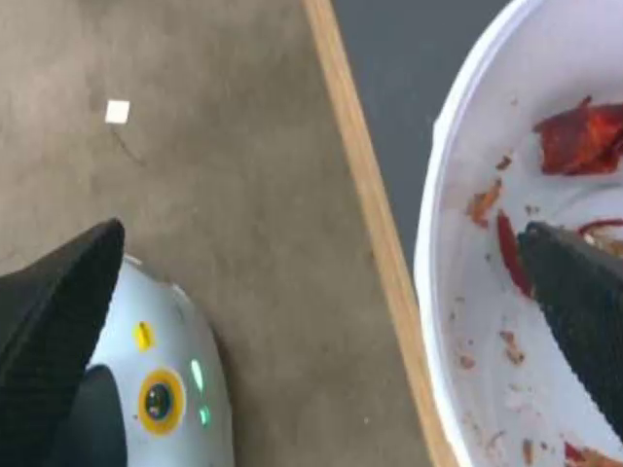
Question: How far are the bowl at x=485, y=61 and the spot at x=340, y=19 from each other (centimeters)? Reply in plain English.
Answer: My estimate is 13.7 cm.

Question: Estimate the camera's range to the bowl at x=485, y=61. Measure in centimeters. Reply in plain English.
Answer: It's about 20.3 cm away.

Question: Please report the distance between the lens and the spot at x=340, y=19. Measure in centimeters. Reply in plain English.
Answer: Around 31.7 cm.

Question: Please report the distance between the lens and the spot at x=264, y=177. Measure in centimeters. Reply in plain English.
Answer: 114.2 cm, roughly.

